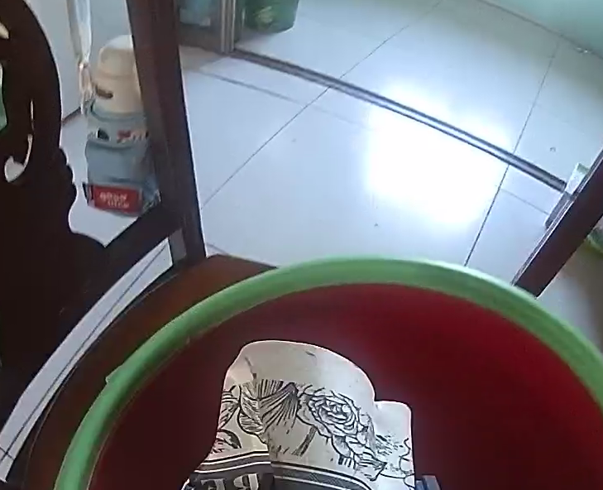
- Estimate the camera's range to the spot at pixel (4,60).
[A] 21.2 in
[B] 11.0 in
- [B] 11.0 in
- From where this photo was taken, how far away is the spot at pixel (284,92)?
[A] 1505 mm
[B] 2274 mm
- [A] 1505 mm
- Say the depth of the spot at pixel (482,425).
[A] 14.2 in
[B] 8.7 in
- [B] 8.7 in
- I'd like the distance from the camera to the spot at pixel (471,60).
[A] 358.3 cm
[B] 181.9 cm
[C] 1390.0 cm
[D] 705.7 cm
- [B] 181.9 cm
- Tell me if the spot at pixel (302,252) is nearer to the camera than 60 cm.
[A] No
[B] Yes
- [A] No
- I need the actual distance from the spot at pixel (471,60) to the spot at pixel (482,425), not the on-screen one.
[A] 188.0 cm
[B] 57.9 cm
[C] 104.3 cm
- [A] 188.0 cm
